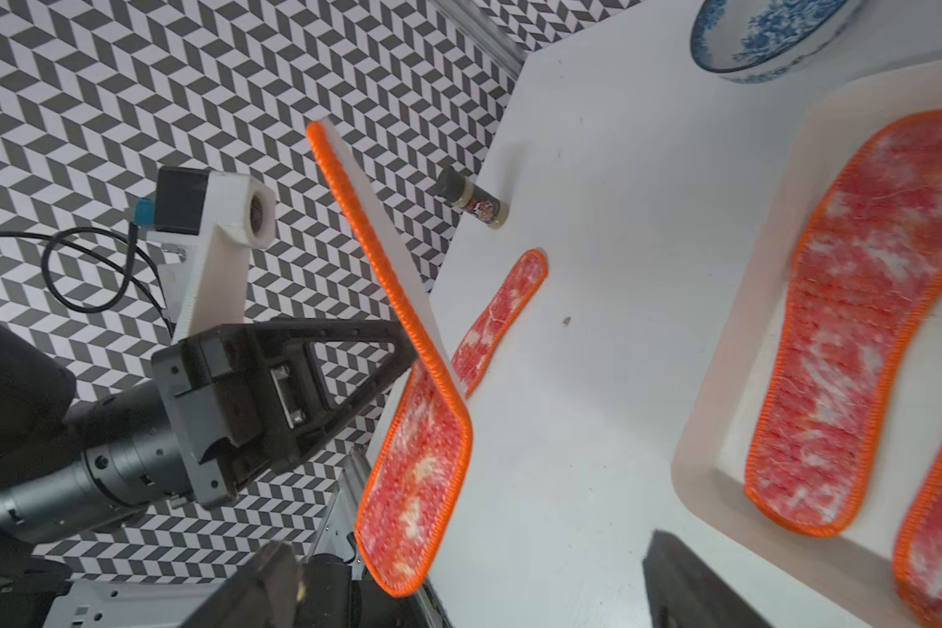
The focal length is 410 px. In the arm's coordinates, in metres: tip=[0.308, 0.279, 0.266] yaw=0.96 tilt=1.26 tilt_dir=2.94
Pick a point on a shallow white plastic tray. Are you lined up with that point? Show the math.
Shallow white plastic tray: pixel (845, 565)
Going straight down, the gripper lands at: (806, 594)
Offset right in the picture: about 0.023 m
Offset up in the picture: about 0.011 m
Picture right, in the arm's axes = (cos(yaw), sin(yaw)) = (cos(0.96), sin(0.96)) = (0.574, 0.819)
Picture up, in the arm's axes = (-sin(yaw), cos(yaw)) = (-0.819, 0.574)
Move = offset right * picture right + offset up * picture up = 0.023 * (0.574, 0.819) + 0.011 * (-0.819, 0.574) = (0.004, 0.025) m
Target = tip + move = (0.308, 0.279) + (0.004, 0.025) = (0.312, 0.304) m
Length of the move = sqrt(0.004^2 + 0.025^2) = 0.025 m
Lined up (within 0.02 m)? 0.025 >= 0.02, so no
